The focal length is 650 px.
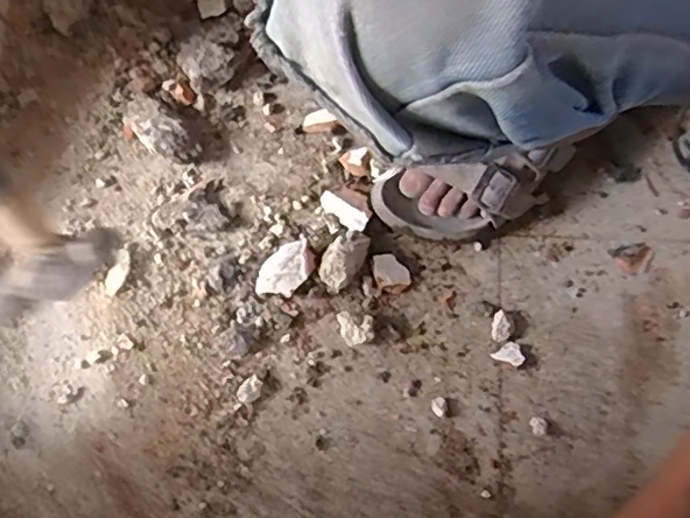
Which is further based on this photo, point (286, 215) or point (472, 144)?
point (286, 215)

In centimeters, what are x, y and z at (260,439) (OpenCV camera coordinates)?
(-7.5, 15.9, 57.5)

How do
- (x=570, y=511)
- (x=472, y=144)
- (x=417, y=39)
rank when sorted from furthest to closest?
(x=570, y=511) > (x=472, y=144) > (x=417, y=39)

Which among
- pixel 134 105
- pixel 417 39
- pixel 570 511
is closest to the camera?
pixel 417 39

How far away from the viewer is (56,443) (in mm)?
572

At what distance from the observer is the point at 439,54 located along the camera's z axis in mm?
194

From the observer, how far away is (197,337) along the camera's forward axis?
0.590m

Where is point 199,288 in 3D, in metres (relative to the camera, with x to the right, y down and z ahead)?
(-0.133, 0.027, 0.597)

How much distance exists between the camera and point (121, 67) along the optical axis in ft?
2.084

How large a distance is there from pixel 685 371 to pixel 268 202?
411mm

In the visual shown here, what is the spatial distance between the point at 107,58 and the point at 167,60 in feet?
0.191

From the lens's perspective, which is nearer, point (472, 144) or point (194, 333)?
point (472, 144)

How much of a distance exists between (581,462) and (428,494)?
0.446 feet

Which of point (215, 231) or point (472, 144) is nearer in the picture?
point (472, 144)

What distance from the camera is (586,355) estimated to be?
0.590 meters

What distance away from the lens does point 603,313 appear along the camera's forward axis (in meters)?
0.596

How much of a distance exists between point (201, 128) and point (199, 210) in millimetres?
84

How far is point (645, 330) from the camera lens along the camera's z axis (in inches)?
23.46

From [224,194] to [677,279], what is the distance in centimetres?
43.1

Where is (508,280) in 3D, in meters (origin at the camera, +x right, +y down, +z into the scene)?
(0.151, 0.020, 0.601)

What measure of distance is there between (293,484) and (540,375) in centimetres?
24.0

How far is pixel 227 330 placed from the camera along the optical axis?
590mm

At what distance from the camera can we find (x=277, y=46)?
0.813ft
